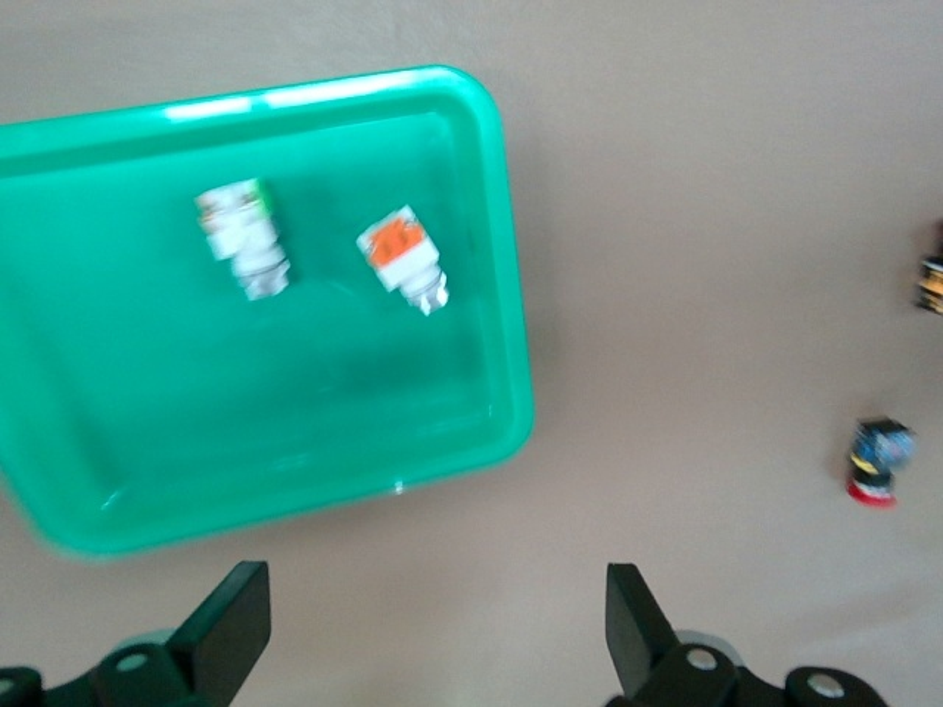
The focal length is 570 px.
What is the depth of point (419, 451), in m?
0.417
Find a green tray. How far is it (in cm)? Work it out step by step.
Position in the image: (486, 221)
Endpoints: (222, 94), (282, 517)
Span in pixels = √((282 - 222)² + (517 - 94)²) = 427 px
True span ≈ 26.9 cm
Depth = focal length × true span / span in pixels = 570 × 26.9 / 427 = 35.9 cm
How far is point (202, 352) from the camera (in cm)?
37.1
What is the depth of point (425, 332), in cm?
39.8
